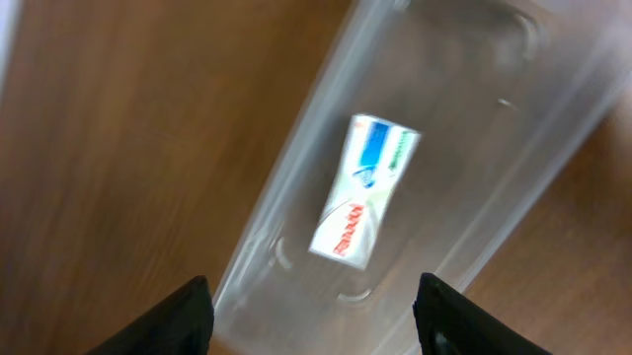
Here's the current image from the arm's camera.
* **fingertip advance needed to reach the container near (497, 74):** 0.19 metres
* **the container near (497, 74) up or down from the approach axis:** up
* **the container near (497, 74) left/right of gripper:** right
